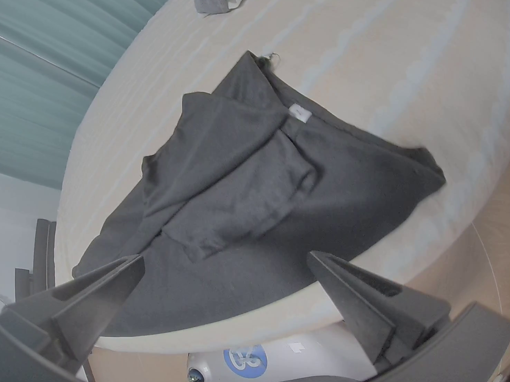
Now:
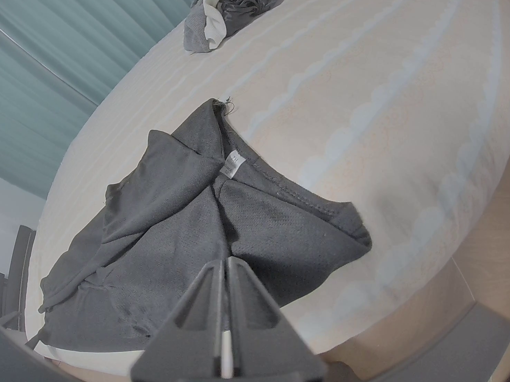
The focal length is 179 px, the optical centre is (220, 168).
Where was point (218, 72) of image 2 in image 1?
[247, 30]
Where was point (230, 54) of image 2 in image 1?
[256, 12]
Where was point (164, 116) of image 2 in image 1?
[191, 80]
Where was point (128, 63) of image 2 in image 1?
[127, 40]
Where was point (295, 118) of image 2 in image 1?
[353, 71]
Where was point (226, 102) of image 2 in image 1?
[270, 57]
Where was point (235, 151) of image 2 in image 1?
[295, 105]
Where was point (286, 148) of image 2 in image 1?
[351, 100]
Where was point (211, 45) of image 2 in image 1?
[230, 5]
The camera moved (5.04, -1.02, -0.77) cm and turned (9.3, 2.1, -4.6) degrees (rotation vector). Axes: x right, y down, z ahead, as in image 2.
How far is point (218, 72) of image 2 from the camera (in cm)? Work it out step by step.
In image 1: (247, 30)
Lens distortion: too large to triangulate
Depth by eye ~ 26.6 cm
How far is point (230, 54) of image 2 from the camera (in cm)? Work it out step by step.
In image 1: (256, 12)
Lens distortion: too large to triangulate
Depth by eye ~ 27.6 cm
